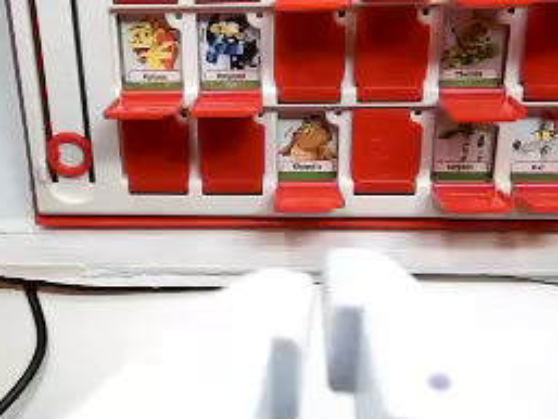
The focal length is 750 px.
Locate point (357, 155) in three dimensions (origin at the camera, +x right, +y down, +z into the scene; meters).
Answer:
(0.033, -0.023, 0.316)

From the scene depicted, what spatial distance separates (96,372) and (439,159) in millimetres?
173

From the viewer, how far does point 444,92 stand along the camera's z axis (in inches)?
11.95

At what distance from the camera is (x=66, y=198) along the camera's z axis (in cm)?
32.4

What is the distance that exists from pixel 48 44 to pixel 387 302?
24.6cm

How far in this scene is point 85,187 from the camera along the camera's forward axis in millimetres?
323

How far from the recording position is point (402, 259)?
0.332 meters

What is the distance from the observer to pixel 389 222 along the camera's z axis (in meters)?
0.328

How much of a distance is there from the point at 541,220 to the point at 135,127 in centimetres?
17.7

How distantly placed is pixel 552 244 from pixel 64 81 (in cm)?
21.8

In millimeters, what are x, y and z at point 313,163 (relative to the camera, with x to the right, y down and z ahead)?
(15, -20, 323)

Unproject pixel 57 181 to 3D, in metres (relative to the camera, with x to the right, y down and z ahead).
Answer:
(-0.097, -0.012, 0.323)

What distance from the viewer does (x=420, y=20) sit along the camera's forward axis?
293 mm

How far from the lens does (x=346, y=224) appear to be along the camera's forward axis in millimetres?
328

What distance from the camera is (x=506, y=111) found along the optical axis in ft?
0.943

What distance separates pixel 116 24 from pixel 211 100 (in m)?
0.049

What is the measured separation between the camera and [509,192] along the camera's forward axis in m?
0.318
